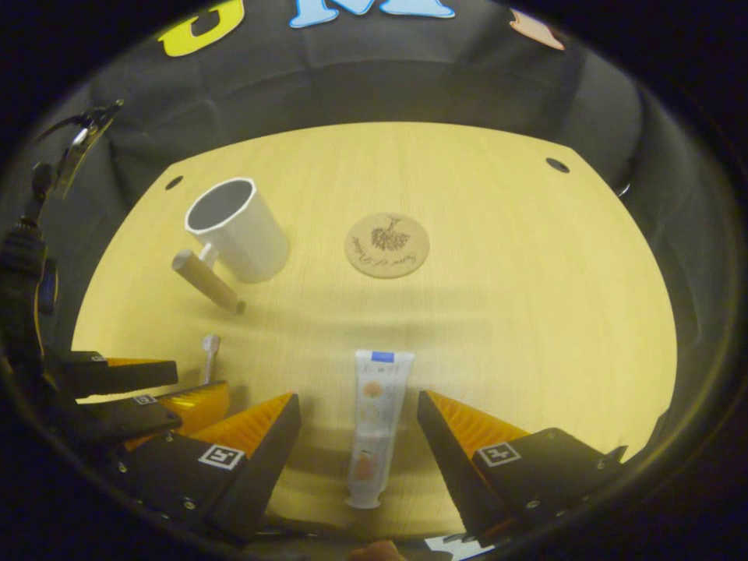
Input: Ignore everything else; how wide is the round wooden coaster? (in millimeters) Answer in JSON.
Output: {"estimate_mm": 87}
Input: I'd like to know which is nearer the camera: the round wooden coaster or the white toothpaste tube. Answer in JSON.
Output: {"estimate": "white toothpaste tube"}
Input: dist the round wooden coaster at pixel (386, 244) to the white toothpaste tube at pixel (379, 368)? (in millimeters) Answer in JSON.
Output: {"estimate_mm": 141}
